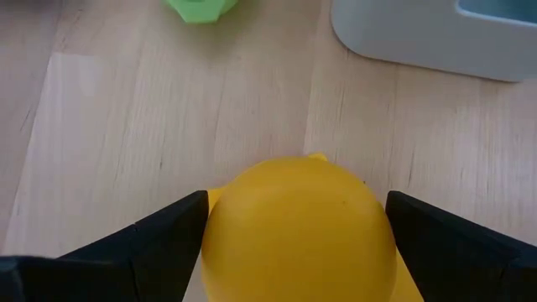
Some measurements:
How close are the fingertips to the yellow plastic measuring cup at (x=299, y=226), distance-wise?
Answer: Approx. 0.022 m.
